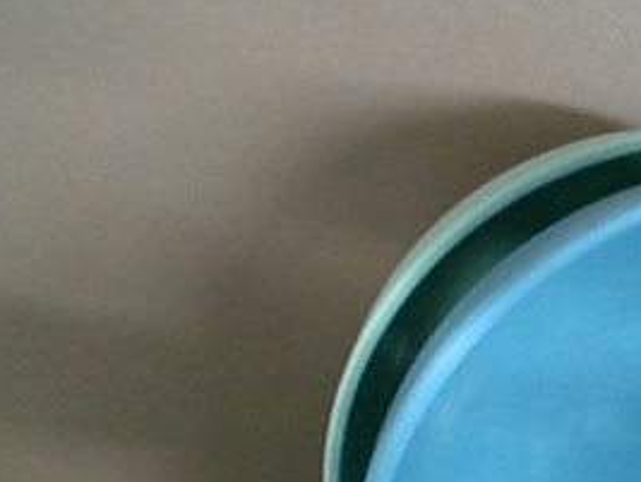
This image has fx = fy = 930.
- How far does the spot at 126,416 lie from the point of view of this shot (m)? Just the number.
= 0.226
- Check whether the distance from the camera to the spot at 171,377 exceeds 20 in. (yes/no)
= No
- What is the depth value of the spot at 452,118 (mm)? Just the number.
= 205
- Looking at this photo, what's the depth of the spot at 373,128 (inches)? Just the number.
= 8.1
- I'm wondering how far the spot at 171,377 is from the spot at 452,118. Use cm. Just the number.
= 8.9
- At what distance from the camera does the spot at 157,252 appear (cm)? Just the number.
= 21.4
